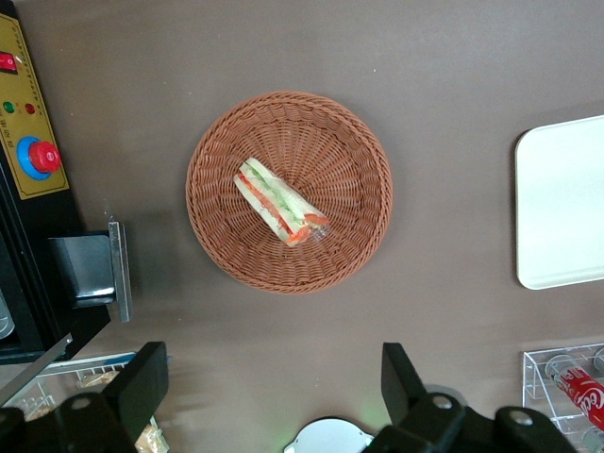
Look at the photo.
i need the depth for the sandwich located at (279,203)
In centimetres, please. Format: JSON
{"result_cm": 47.7}
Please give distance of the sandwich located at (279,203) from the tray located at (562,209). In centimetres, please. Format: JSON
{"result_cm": 44.5}
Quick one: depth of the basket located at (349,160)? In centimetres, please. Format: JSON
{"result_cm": 54.2}
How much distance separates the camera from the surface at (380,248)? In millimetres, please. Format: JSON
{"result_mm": 599}
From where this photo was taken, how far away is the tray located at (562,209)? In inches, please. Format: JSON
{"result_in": 22.4}
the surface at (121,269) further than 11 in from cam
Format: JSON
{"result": true}
